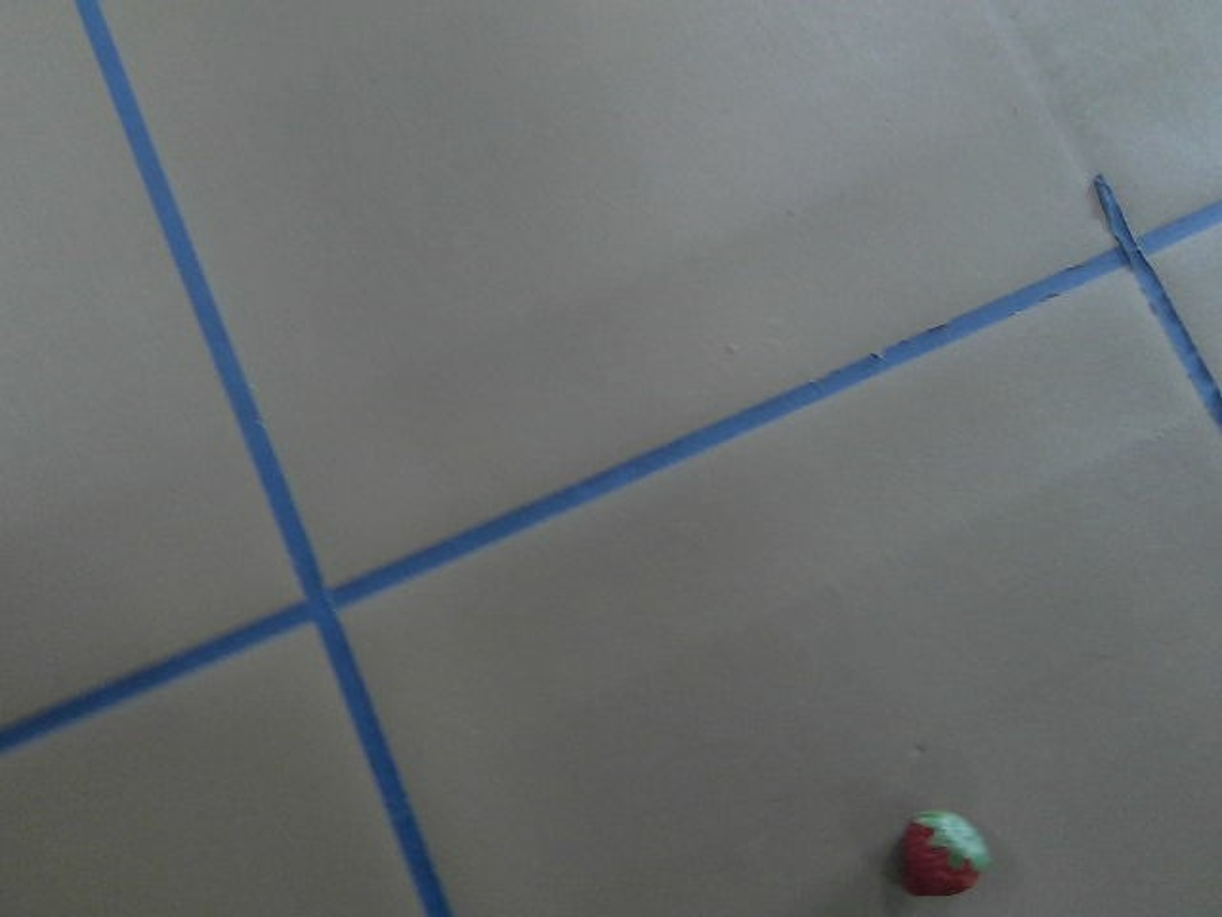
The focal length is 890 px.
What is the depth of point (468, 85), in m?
0.419
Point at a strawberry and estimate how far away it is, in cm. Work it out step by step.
Location: (944, 849)
Edge pixels: (904, 853), (988, 853)
Apparent size = 988 − 904 = 84 px
True size ≈ 3.3 cm
Depth = focal length × true size / apparent size = 890 × 3.3 / 84 = 35.0 cm
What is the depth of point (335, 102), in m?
0.414
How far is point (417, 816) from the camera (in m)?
0.364
